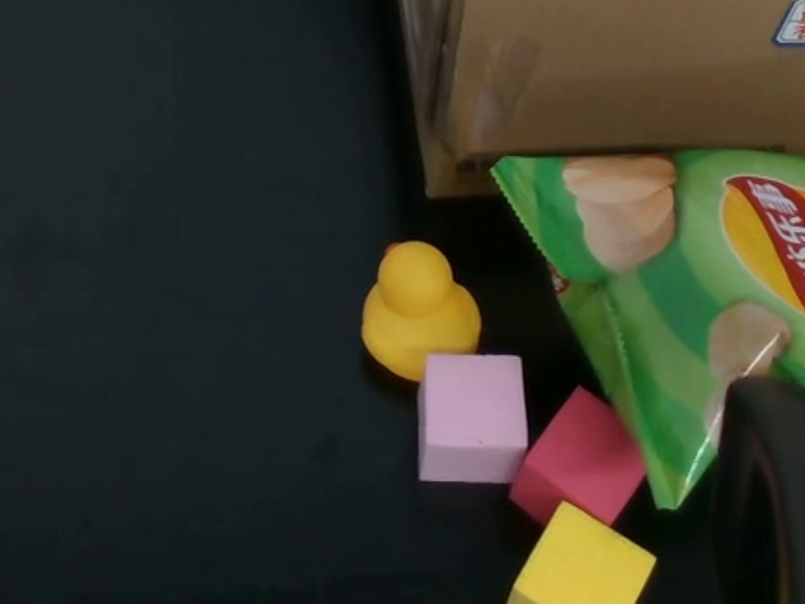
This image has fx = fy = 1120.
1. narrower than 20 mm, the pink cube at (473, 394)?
no
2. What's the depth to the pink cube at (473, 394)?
411 mm
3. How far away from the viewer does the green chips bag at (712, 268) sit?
382 mm
